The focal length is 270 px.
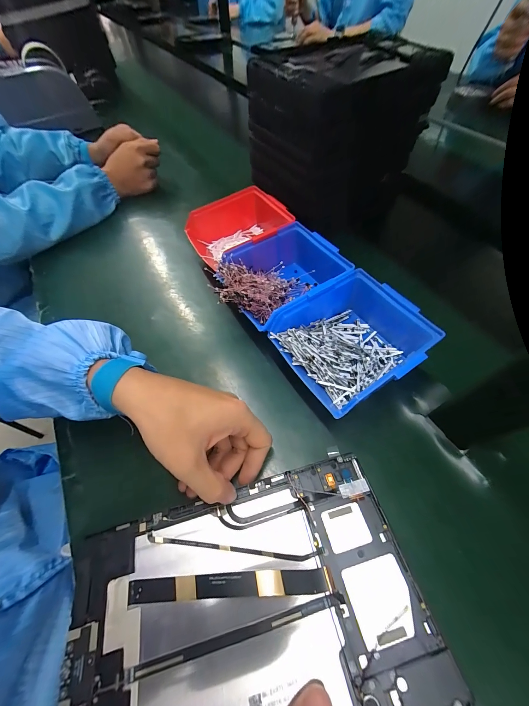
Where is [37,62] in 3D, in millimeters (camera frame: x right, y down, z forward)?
(-546, -697, 637)

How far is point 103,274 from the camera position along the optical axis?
1.708ft

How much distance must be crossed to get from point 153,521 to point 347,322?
299 millimetres

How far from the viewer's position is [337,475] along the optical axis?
0.232 meters

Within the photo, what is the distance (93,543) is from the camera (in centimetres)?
21.5

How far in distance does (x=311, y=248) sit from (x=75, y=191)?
1.337 feet

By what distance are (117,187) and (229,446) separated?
21.68 inches

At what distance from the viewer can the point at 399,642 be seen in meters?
0.170

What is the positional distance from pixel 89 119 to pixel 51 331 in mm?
828

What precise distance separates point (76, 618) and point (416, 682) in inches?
8.86

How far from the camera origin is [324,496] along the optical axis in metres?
0.223

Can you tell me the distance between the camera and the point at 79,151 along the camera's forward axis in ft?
1.804

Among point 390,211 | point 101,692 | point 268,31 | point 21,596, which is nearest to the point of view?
point 101,692

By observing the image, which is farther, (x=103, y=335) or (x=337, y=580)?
(x=103, y=335)

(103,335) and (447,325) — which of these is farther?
(447,325)

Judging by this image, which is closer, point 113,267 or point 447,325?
point 113,267

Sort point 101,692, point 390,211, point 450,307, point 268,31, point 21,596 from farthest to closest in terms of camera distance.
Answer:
1. point 268,31
2. point 450,307
3. point 390,211
4. point 21,596
5. point 101,692

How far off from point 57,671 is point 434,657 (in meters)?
0.315

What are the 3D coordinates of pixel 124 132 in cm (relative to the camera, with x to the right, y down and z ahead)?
(-27.6, -43.5, 52.4)

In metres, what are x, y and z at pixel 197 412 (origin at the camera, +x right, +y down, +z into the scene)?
(-0.052, 0.046, 0.207)

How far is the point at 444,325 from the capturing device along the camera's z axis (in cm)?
59.0

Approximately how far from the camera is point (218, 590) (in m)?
0.190

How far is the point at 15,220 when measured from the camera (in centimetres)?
40.7
